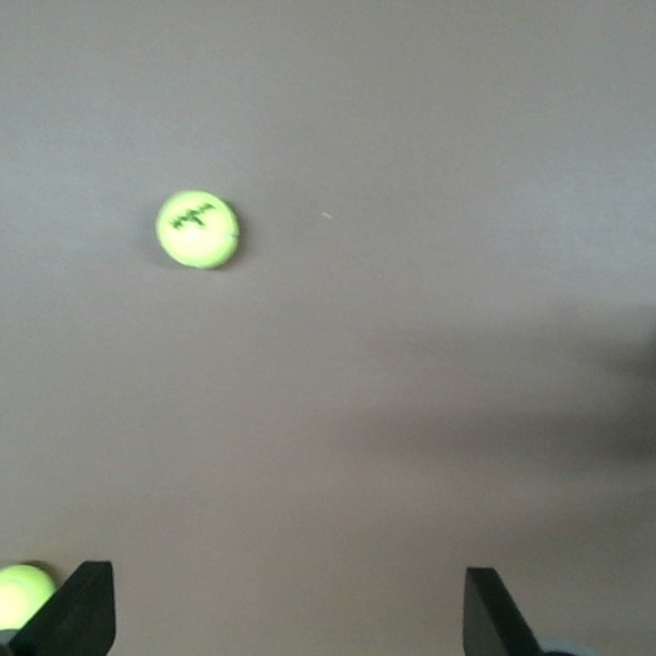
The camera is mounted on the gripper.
### Is the gripper more to the left than the ball located at column 194, row 223 is? Answer yes or no.
No

### how far ahead of the gripper tips is the ball located at column 194, row 223 along its axis
Roughly 36.6 centimeters

